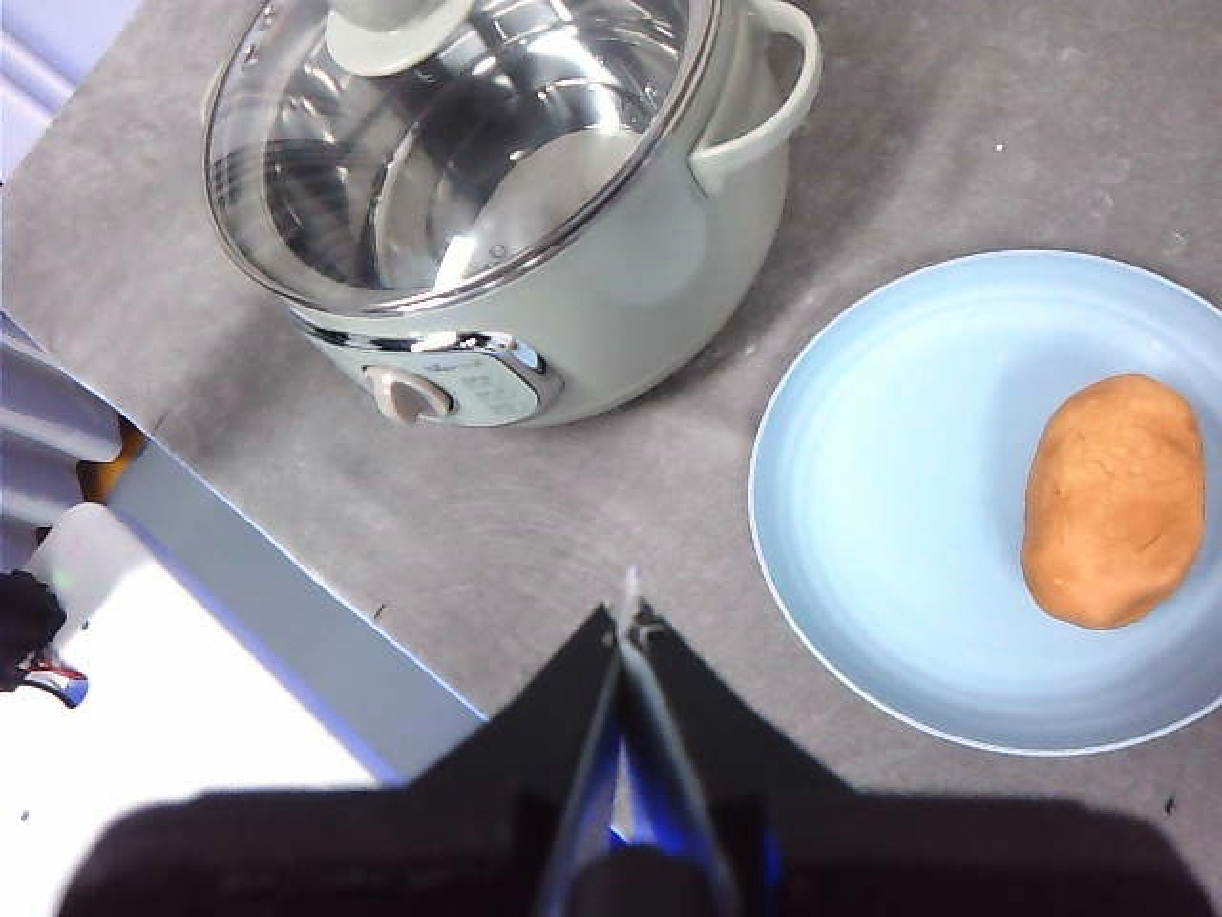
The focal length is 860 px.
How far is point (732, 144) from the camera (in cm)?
31.1
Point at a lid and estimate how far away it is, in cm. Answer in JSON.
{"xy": [396, 191], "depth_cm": 45.6}
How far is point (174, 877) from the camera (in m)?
0.052
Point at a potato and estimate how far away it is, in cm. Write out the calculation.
Pixel: (1117, 469)
Endpoints: (1113, 379), (1113, 627)
Span in pixels = 627 - 379 = 248 px
Actual span: about 8.6 cm
Distance from the camera = focal length * actual span / span in pixels = 860 * 8.6 / 248 = 29.8 cm
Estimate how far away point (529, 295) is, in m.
0.324
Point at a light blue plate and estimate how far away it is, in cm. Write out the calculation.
Pixel: (902, 428)
Endpoints: (986, 255), (986, 747)
Span in pixels = 747 - 255 = 492 px
Actual span: about 19.8 cm
Distance from the camera = focal length * actual span / span in pixels = 860 * 19.8 / 492 = 34.6 cm
